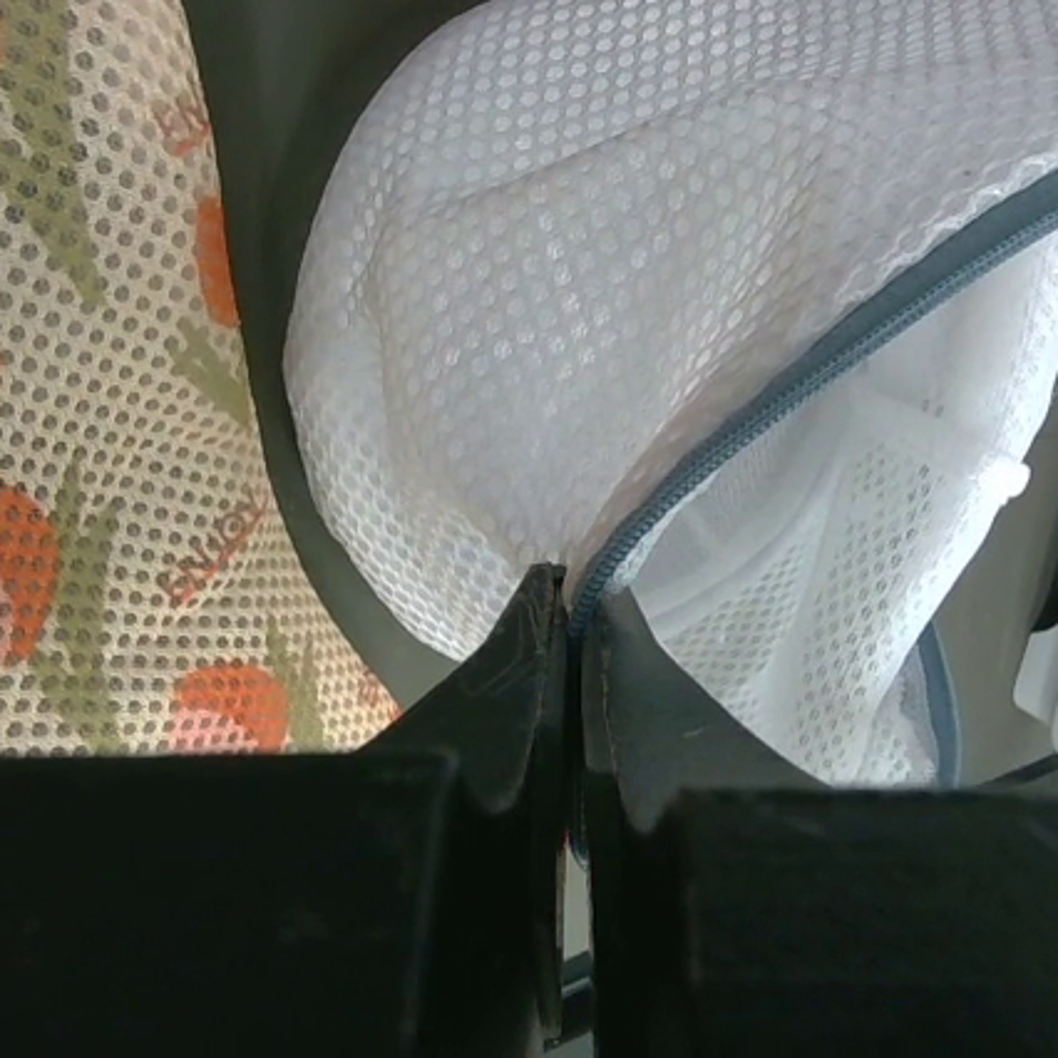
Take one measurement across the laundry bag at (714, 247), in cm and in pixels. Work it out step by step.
Physical size ~ 13.2 cm
Edge pixels: (392, 77), (1041, 419)
Size in pixels = sqrt((1041 - 392)**2 + (419 - 77)**2) = 734 px
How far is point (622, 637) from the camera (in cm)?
11.1
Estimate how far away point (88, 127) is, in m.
0.123
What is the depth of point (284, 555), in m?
0.174
